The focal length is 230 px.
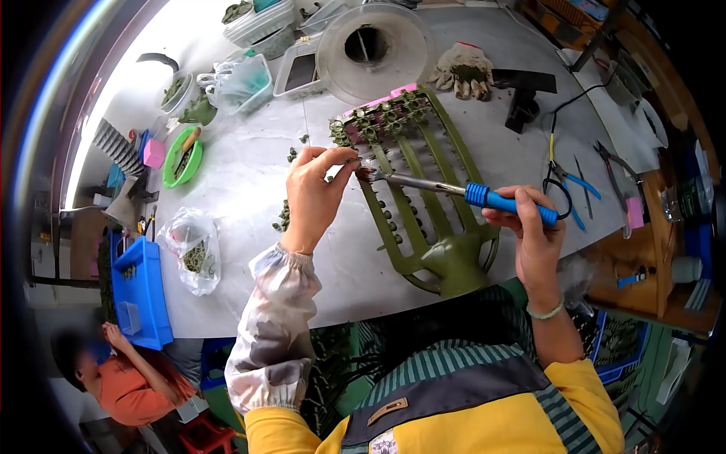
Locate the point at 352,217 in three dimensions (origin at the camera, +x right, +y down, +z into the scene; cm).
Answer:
(-3.9, -3.8, 42.0)

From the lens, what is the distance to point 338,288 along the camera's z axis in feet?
1.351

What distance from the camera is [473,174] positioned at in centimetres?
32.9

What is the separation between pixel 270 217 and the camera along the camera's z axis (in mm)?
460

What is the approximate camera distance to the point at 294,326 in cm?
29.7

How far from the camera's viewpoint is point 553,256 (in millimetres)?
199

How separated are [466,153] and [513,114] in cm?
16.3

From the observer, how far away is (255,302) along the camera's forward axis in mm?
276

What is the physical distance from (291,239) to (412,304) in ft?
0.742

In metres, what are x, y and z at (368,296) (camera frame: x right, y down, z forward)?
(-0.011, 0.103, 0.403)

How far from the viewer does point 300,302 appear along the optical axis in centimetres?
29.6

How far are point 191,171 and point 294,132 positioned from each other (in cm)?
34.6

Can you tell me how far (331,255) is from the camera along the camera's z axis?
1.376 feet

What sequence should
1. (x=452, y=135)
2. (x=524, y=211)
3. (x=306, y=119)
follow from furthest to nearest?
(x=306, y=119) > (x=452, y=135) > (x=524, y=211)

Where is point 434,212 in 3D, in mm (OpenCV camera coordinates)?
(89, -38, 333)

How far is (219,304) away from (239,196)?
269 millimetres

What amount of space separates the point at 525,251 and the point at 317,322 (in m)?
0.367

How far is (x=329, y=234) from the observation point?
42.8 centimetres

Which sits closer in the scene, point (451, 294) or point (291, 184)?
point (291, 184)

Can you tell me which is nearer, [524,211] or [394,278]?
[524,211]

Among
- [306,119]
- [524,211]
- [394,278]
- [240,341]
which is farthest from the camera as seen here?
[306,119]

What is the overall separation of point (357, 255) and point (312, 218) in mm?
153

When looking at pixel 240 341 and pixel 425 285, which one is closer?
pixel 240 341
